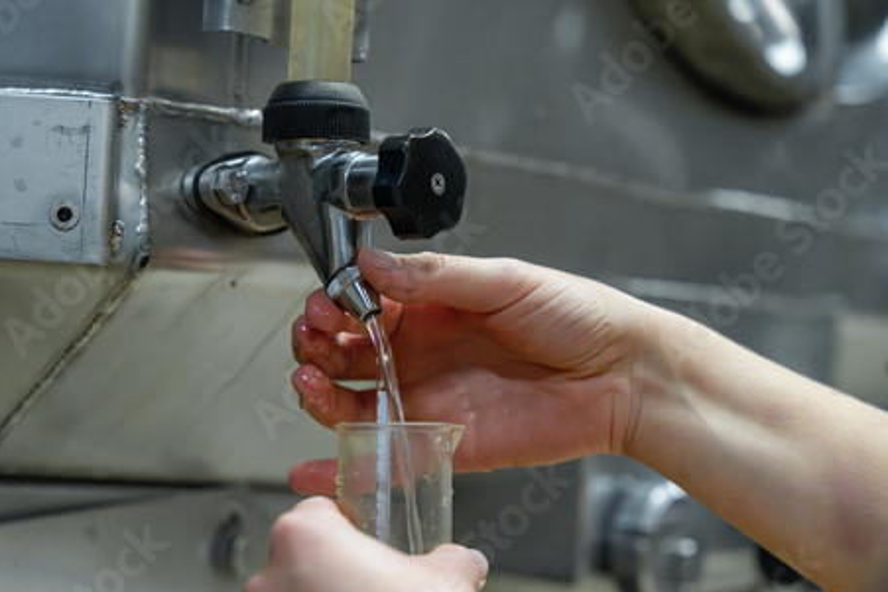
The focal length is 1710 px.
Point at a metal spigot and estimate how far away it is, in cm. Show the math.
Location: (333, 183)
Edge pixels: (191, 172), (463, 197)
Apparent span = √((463 − 191)² + (197 − 172)²) = 273 px
True span ≈ 11.0 cm
Distance from the camera = focal length × true span / apparent span = 1710 × 11.0 / 273 = 68.9 cm
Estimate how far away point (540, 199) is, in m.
0.910
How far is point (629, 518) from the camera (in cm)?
101.1
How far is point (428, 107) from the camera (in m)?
0.832
